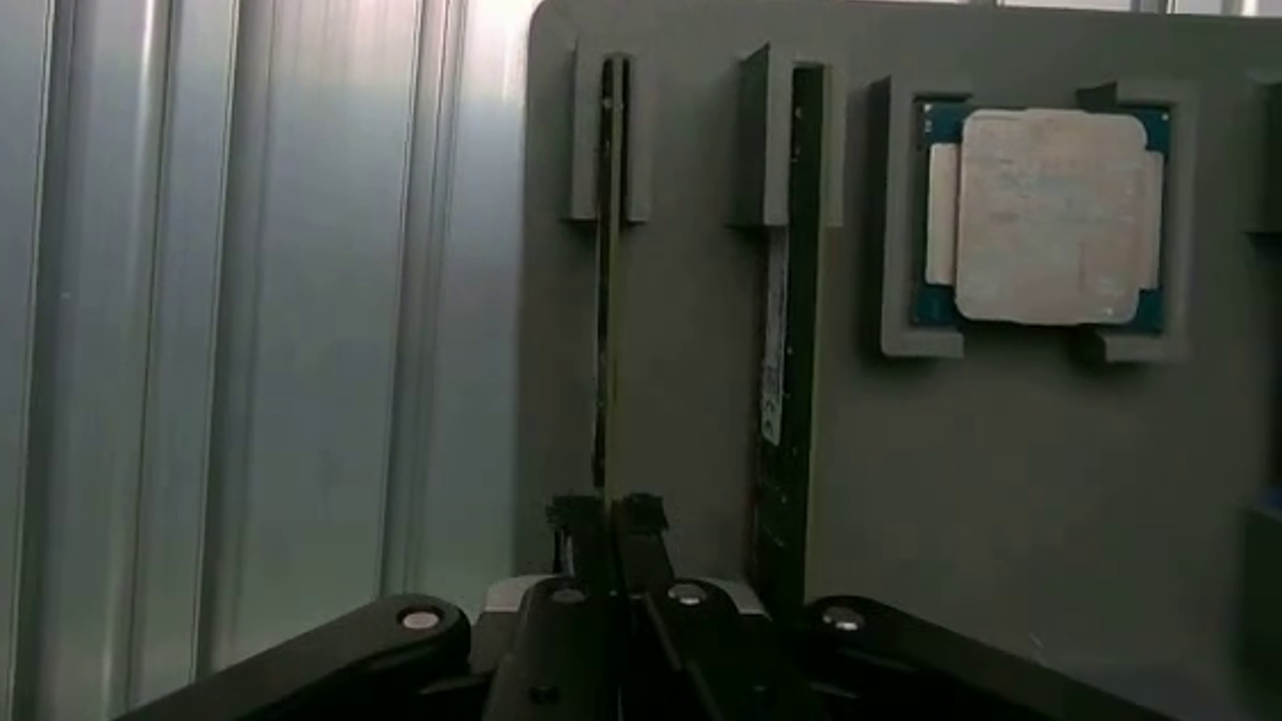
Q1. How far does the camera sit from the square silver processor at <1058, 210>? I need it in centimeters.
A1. 18.0 cm.

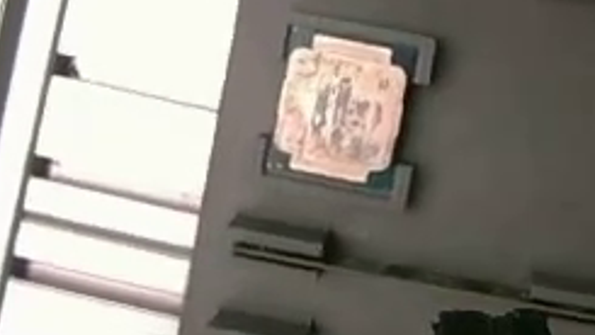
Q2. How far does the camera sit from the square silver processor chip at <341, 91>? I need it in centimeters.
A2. 34.0 cm.

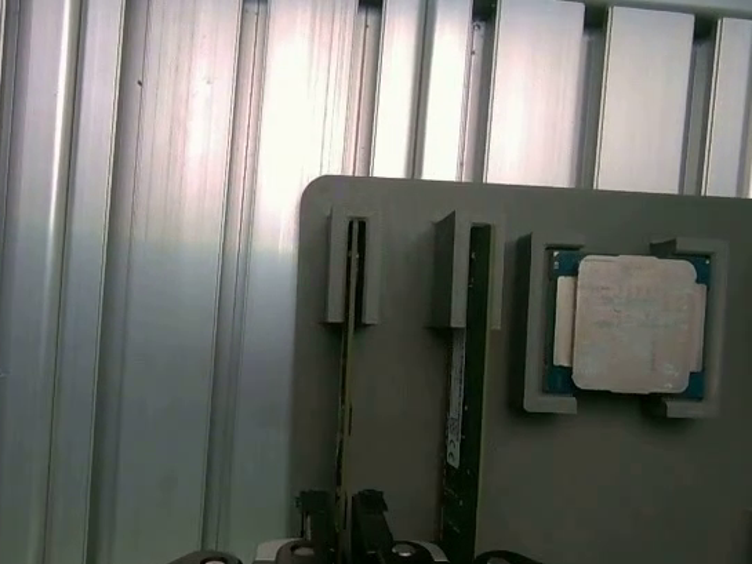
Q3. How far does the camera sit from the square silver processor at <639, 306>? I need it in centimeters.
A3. 17.0 cm.

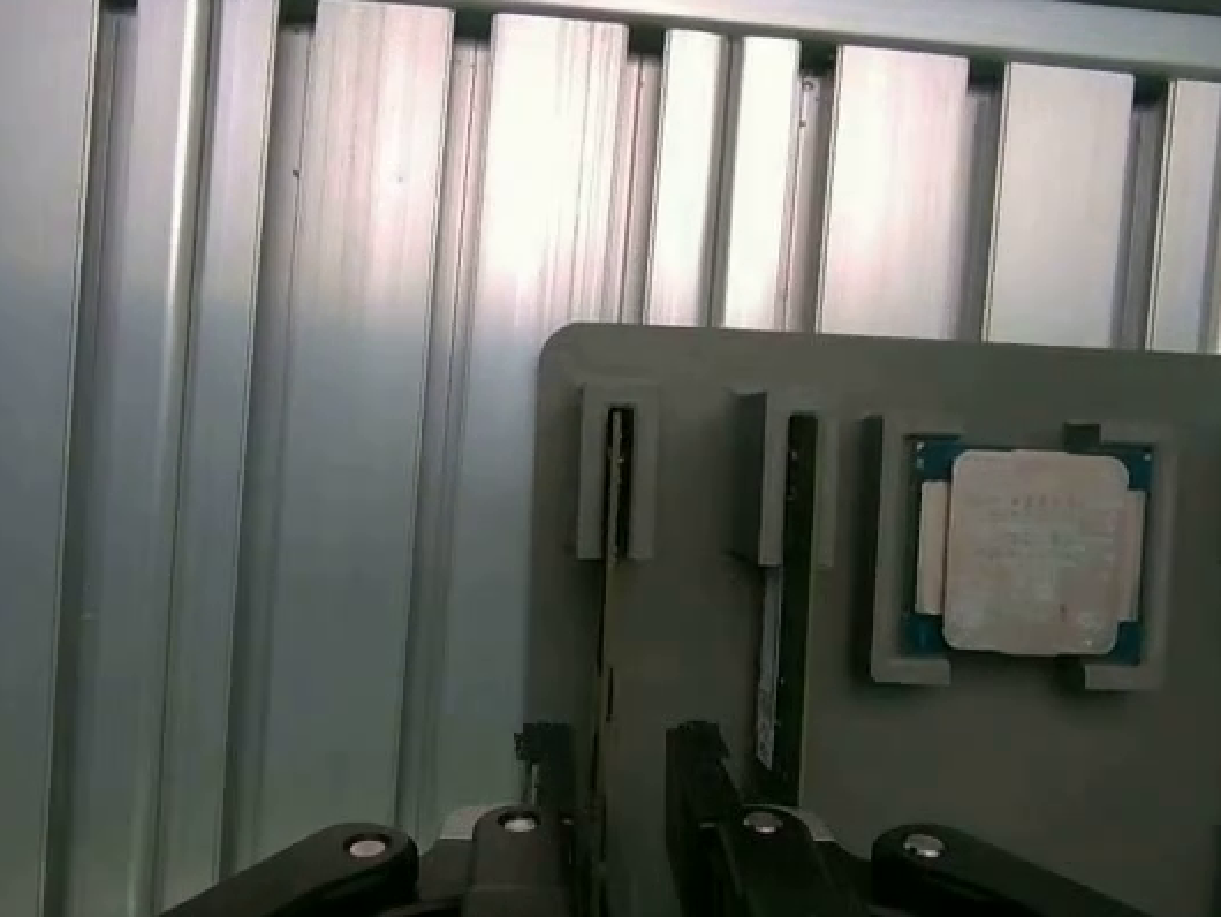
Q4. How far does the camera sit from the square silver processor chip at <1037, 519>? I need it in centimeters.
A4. 19.0 cm.

